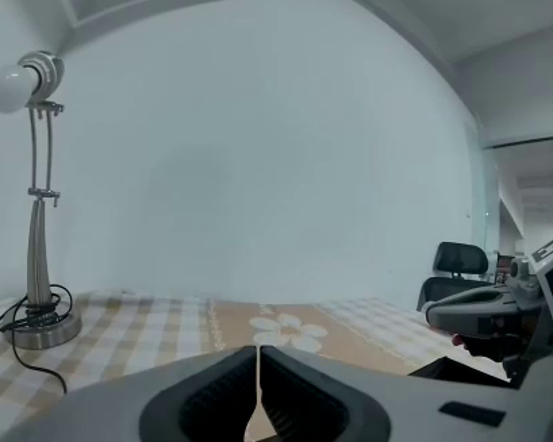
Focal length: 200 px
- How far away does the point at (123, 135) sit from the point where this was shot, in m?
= 0.435
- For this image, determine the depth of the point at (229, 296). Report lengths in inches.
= 20.8
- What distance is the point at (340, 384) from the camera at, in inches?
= 2.2
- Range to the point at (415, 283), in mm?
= 907
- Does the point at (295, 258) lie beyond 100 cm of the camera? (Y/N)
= N
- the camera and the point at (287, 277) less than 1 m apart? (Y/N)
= Y
